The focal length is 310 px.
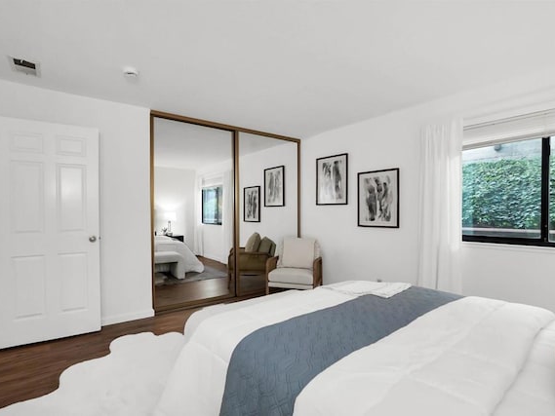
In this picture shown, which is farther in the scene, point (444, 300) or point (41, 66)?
point (41, 66)

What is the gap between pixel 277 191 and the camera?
4.96 metres

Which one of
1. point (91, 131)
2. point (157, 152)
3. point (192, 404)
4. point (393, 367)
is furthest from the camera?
point (157, 152)

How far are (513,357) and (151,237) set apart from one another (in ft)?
11.5

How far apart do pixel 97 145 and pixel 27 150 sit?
58 cm

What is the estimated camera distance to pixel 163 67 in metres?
2.67

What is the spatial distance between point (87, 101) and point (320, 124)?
2.90 meters

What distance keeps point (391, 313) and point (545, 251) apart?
6.93ft

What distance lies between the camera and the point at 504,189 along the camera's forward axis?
318 cm

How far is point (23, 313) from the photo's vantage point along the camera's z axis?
2.86m

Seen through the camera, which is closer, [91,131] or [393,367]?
[393,367]

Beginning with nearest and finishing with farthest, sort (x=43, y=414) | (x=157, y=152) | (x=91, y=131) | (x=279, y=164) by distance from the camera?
(x=43, y=414) < (x=91, y=131) < (x=157, y=152) < (x=279, y=164)

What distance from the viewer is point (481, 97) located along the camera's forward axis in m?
3.14

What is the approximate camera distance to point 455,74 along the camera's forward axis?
285 centimetres

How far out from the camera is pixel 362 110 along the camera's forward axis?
382 centimetres

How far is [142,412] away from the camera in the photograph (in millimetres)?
1828

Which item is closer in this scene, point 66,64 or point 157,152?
point 66,64

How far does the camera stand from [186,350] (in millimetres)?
1494

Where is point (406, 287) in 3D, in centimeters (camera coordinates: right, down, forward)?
(96, 60, 228)

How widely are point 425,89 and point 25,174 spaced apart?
4.05 metres

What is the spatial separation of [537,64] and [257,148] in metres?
3.38

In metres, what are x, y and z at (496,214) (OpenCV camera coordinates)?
(2.31, 0.07, 3.22)

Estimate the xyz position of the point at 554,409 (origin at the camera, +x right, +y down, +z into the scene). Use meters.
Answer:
(0.81, 0.59, 0.90)
